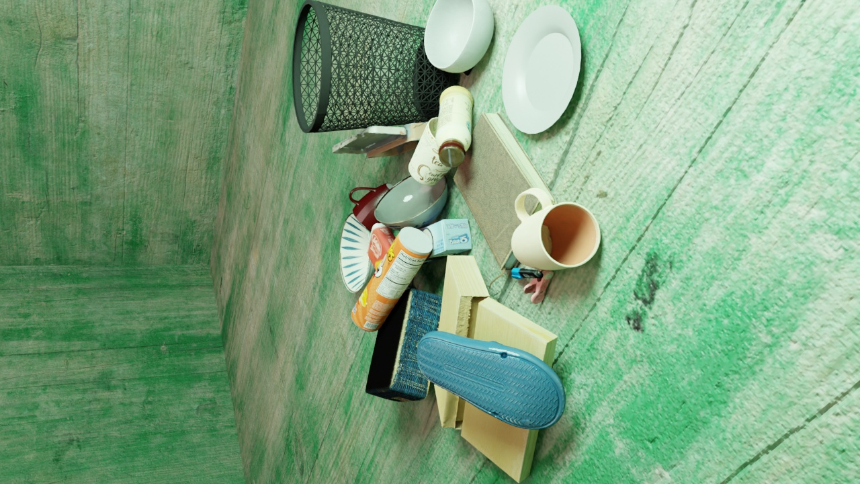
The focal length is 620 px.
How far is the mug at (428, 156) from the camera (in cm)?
106.9
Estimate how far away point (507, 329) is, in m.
0.88
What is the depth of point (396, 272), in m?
1.06
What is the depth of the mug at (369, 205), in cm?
128.3
